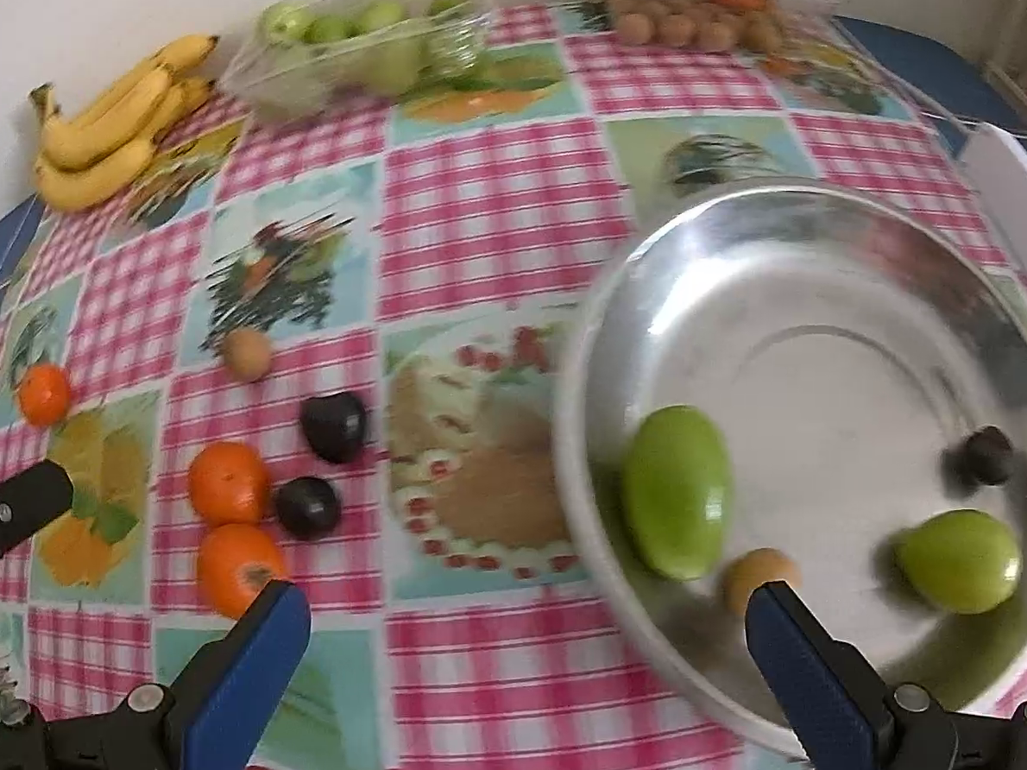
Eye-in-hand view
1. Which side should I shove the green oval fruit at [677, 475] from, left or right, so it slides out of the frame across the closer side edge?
Left
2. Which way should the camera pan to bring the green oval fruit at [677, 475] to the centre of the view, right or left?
Right
